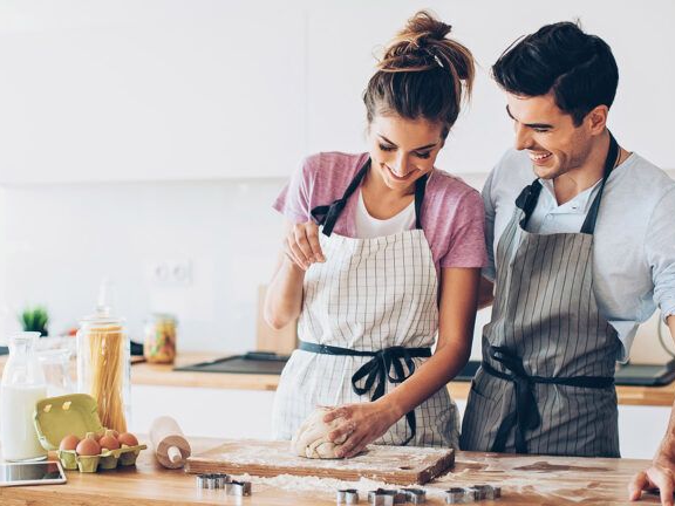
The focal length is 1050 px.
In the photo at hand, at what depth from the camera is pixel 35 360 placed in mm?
1885

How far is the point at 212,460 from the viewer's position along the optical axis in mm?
1739

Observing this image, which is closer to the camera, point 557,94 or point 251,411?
point 557,94

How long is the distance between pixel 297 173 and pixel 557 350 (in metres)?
0.63

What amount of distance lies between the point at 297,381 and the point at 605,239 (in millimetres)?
662

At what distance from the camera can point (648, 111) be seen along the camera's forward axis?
2.97m

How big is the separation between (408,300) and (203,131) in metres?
1.58

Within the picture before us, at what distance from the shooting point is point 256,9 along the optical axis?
3.79 m

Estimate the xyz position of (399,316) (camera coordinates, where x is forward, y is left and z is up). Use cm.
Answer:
(205, -12, -12)

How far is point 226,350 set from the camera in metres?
3.84

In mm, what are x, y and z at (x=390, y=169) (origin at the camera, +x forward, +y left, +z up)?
(1975, -101, 158)

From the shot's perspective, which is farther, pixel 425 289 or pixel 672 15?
pixel 672 15

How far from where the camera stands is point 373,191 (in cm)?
213

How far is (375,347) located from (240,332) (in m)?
1.84

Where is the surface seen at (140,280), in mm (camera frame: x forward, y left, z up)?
(3960, 749, -104)

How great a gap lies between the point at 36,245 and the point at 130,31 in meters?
1.07

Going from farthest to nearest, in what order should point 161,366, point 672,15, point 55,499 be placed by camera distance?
1. point 161,366
2. point 672,15
3. point 55,499

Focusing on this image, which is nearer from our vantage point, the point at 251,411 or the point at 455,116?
the point at 455,116

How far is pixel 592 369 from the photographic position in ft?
6.62

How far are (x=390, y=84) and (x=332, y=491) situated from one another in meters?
0.76

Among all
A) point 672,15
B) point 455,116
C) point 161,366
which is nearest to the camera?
point 455,116

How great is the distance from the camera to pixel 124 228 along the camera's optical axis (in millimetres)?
3986

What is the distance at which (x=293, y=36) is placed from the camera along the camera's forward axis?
130 inches
